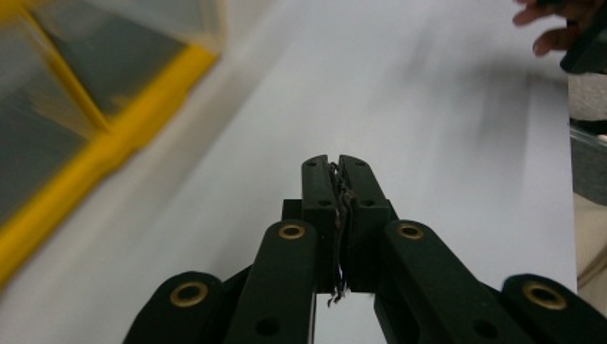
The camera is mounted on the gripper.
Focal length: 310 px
[INFO] closer to camera (the spot at pixel (x=52, y=307) vs the spot at pixel (x=561, y=174)): The spot at pixel (x=52, y=307).
[INFO] closer to camera (the spot at pixel (x=69, y=225) vs the spot at pixel (x=473, y=301)): The spot at pixel (x=473, y=301).
[INFO] closer to camera (the spot at pixel (x=314, y=55) vs the spot at pixel (x=148, y=16)): The spot at pixel (x=148, y=16).
[INFO] range to the spot at pixel (x=556, y=294): 6 centimeters.
